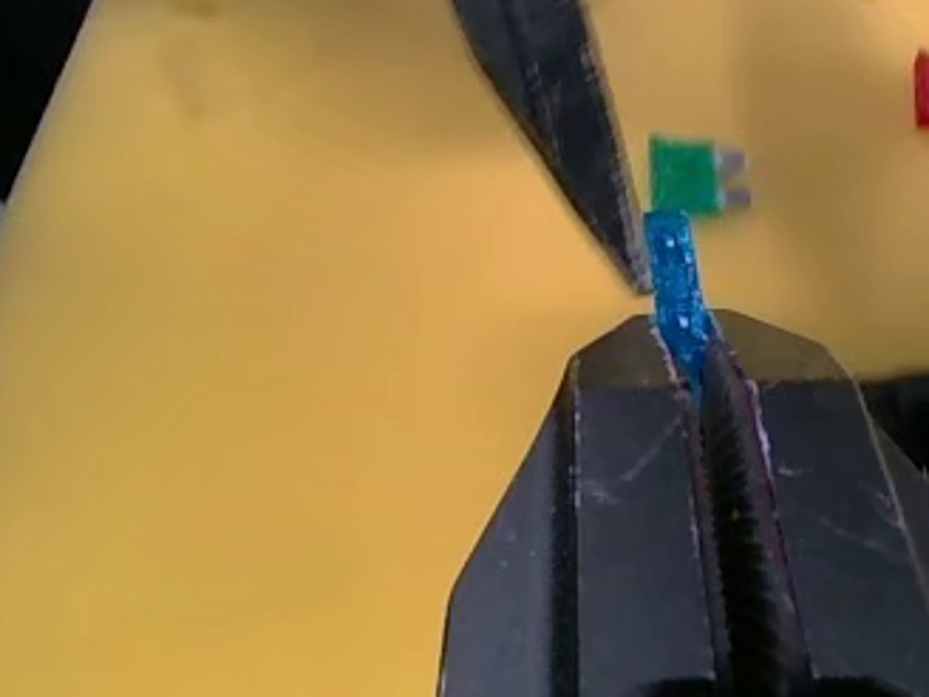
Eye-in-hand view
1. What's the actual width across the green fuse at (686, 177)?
1.7 centimetres.
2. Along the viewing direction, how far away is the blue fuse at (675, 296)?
10.0 centimetres.
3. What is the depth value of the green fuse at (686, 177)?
21.5 centimetres.
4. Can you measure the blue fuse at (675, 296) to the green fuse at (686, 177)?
11.7 centimetres.
